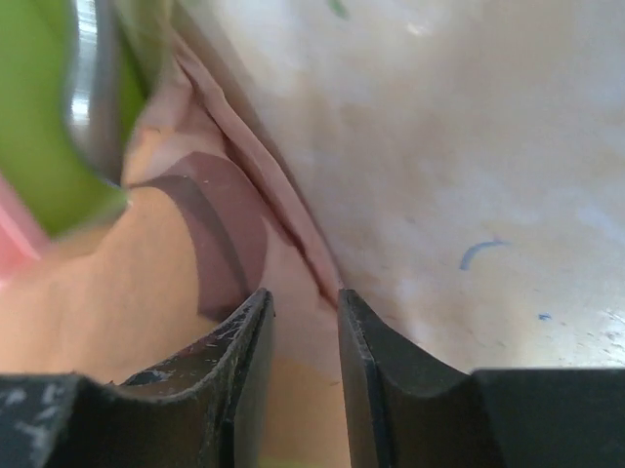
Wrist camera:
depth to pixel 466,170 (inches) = 5
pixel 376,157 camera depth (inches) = 5
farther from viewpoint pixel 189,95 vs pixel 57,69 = pixel 189,95
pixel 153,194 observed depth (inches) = 6
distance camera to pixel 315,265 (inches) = 7
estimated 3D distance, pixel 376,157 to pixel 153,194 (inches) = 3
